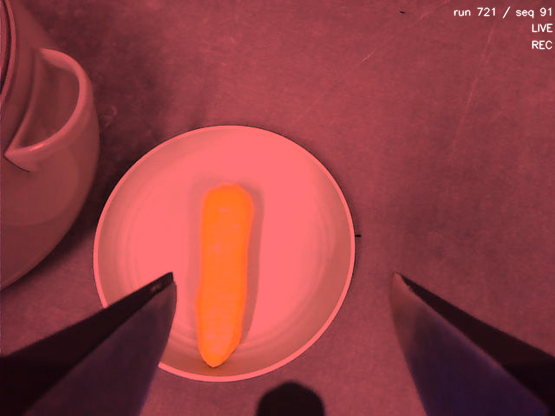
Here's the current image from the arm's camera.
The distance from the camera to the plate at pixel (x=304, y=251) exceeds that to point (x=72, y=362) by twenty-five centimetres.
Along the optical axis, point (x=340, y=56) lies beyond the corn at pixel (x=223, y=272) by ten centimetres.
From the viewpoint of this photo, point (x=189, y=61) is thirty-eight centimetres away.
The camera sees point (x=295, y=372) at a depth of thirty centimetres.
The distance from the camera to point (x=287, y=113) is thirty-seven centimetres.
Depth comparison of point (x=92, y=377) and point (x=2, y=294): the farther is point (x=2, y=294).
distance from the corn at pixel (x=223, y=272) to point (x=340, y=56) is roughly twenty-four centimetres
